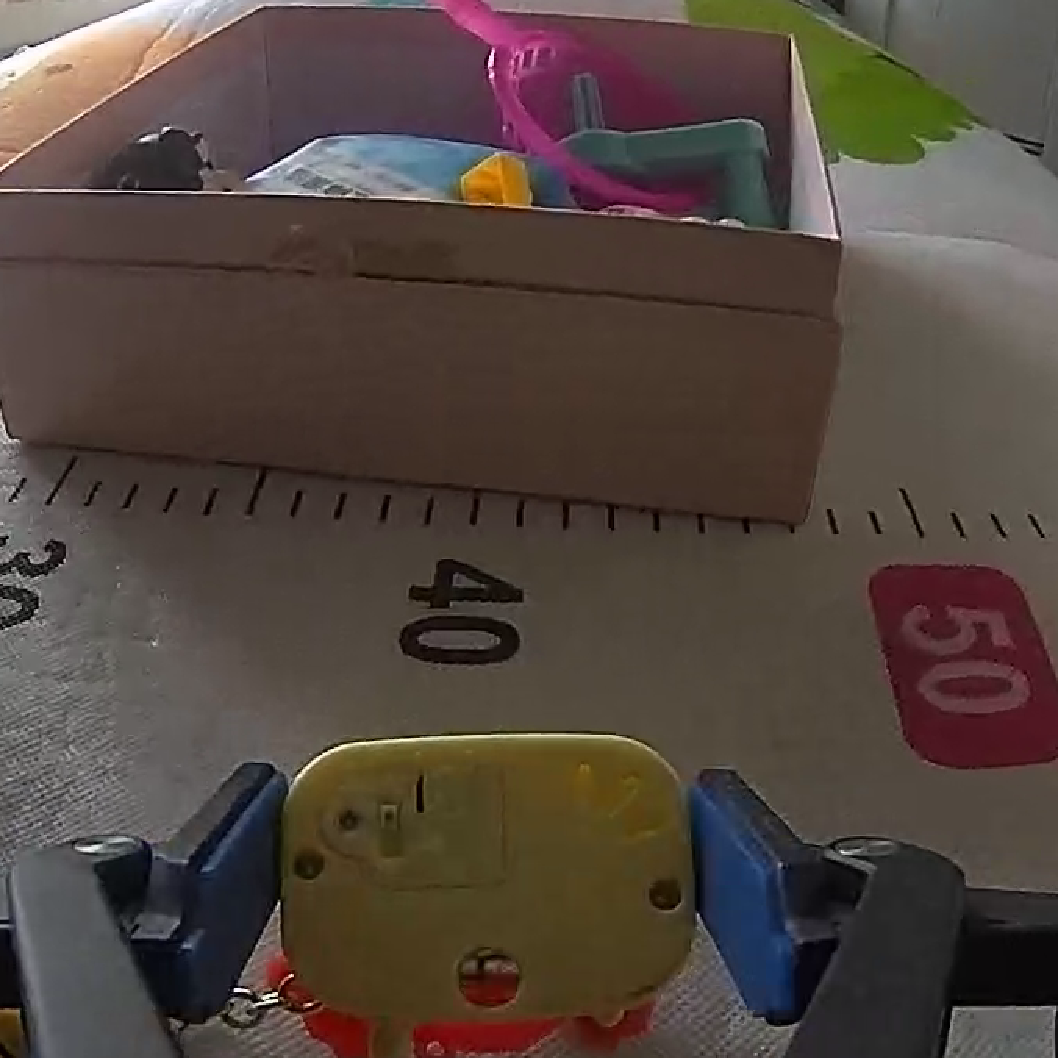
- If you stretched a string from the yellow cheese-shaped keychain at x=461, y=880 straight to the cardboard box at x=608, y=358, how long would it be?
- 5.7 inches
- How wide is the yellow cheese-shaped keychain at x=461, y=880 from the gripper's point of view?
- 1.6 inches
- Depth to the yellow cheese-shaped keychain at x=461, y=880, please.
- 4.5 inches
- Looking at this photo, what's the depth of the cardboard box at x=608, y=358?
- 9.4 inches
